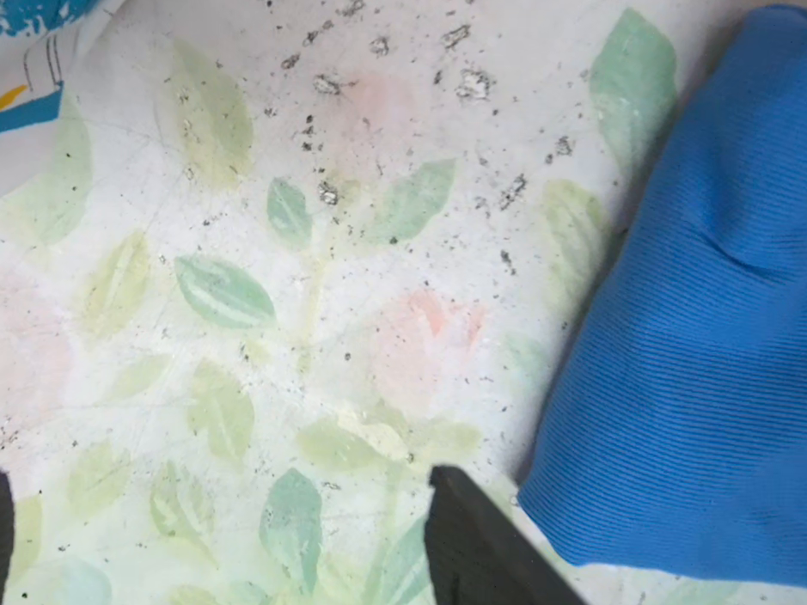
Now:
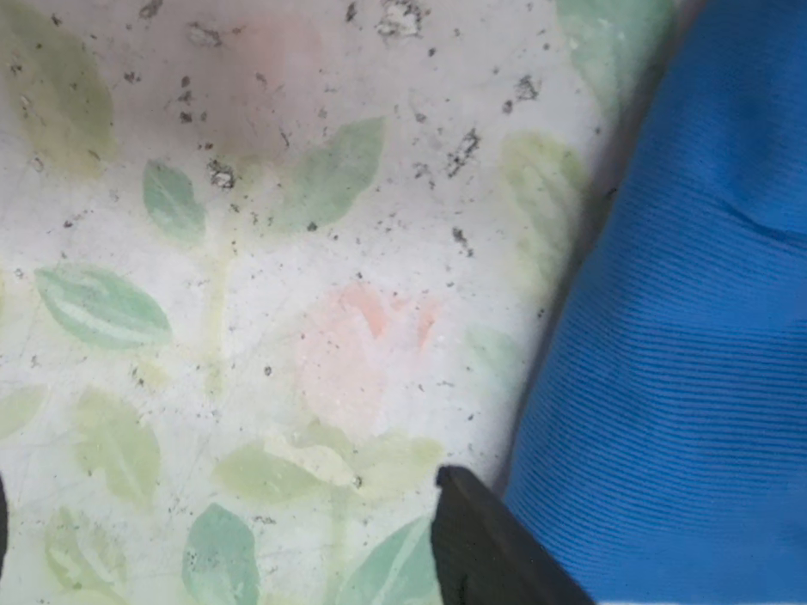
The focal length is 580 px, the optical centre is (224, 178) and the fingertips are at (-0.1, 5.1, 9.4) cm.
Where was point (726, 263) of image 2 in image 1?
[711, 287]
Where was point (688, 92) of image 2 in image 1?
[684, 156]
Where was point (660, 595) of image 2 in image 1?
[654, 562]
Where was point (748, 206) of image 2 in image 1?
[724, 245]
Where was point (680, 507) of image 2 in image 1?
[673, 482]
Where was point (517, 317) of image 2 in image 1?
[546, 328]
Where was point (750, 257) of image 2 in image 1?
[730, 283]
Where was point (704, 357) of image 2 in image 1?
[692, 363]
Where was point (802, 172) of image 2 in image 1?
[759, 221]
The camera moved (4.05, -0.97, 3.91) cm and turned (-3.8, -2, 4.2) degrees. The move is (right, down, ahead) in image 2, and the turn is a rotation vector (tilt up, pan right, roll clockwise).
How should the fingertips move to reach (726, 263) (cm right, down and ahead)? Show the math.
In image 1: (711, 287)
Lens distortion: small, but non-square pixels can throw off triangulation
Depth ≈ 13.3 cm
Right of the camera ≈ 11.6 cm
Down from the camera ≈ 1.8 cm
From the fingertips = (right, down, depth) - fingertips = (11.6, 1.8, 13.3) - (-0.1, 5.1, 9.4) = (11.7, -3.3, 3.9) cm
Between the fingers? no
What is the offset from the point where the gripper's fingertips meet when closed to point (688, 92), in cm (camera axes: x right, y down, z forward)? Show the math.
In image 1: (684, 156)
Lens distortion: small
Without the rotation = (684, 156) rotated by (3.8, 2, -4.2) degrees = (717, 80)
Shift in x = 717 - 688 = 29 px
Pixels from centre = 717 - 224 = 493 px
Depth = (focal length * move right - pixels from centre * move ahead) / shift = (580 * 4.05 - 493 * 3.91) / 29 = (2349 - 1927.63) / 29 = 421.37 / 29 = 14.5 cm
Right of the camera ≈ 11.7 cm
Down from the camera ≈ -2.0 cm
From the fingertips = (right, down, depth) - fingertips = (11.7, -2.0, 14.5) - (-0.1, 5.1, 9.4) = (11.8, -7.1, 5.1) cm
Between the fingers? no
